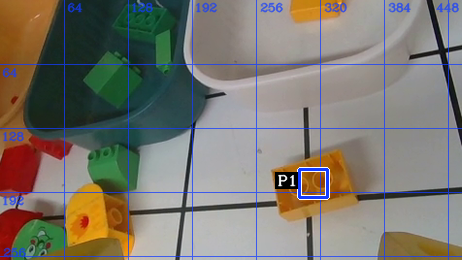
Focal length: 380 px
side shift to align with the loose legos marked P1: right: 1.7 in
